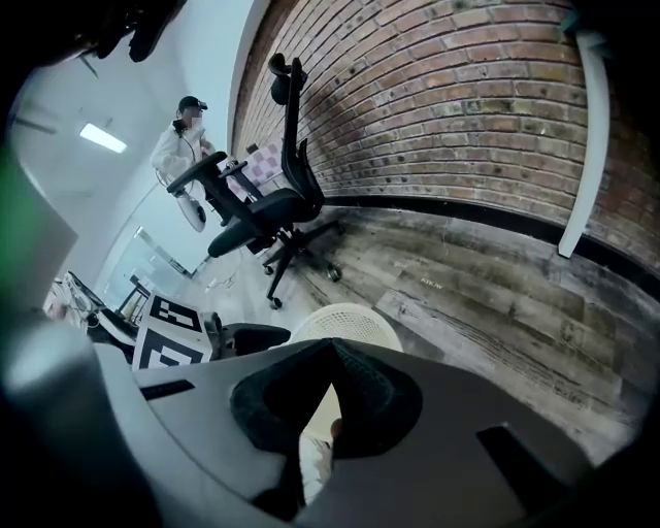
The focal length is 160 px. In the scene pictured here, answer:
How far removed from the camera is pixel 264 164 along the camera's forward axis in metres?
1.014

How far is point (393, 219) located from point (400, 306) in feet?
1.810

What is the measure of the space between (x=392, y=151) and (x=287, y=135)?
0.498 m

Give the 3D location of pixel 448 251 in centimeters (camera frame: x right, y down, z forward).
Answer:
(47.7, -5.1, 56.9)

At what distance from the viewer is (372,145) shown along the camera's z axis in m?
0.694

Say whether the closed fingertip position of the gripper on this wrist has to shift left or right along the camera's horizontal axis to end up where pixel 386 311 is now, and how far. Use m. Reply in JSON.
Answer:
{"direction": "right", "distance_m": 0.200}

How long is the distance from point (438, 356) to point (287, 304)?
743mm

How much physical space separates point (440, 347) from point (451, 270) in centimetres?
28.7

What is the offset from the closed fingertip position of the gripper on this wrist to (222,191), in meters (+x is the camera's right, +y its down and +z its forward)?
(-0.380, -0.302, 0.335)

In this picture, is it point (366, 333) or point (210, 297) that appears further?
point (210, 297)

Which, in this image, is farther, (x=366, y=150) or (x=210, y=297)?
(x=210, y=297)

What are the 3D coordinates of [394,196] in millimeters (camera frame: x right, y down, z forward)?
(361, -402, 861)

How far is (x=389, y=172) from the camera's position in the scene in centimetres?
76.2

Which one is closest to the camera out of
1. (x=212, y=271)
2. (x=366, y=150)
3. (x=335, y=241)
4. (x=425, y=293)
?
(x=425, y=293)

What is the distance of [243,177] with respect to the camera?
864 mm

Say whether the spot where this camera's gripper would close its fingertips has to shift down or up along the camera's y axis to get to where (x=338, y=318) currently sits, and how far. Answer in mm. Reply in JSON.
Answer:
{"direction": "down", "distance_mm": 81}

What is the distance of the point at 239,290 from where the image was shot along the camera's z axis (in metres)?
1.255

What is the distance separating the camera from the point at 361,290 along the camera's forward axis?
26.30 inches

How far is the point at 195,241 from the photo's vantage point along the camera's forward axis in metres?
2.770

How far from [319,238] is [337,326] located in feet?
2.789

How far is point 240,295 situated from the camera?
1192 mm

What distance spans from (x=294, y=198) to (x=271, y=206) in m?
0.103

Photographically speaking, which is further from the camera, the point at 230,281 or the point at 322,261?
the point at 230,281

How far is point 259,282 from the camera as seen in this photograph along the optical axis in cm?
116.5

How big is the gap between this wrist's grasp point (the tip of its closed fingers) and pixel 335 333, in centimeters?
29.6

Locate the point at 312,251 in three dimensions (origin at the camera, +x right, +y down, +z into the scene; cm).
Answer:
(-14.8, -8.4, 106.8)

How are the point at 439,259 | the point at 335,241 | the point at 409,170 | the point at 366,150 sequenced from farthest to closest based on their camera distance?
1. the point at 335,241
2. the point at 366,150
3. the point at 409,170
4. the point at 439,259
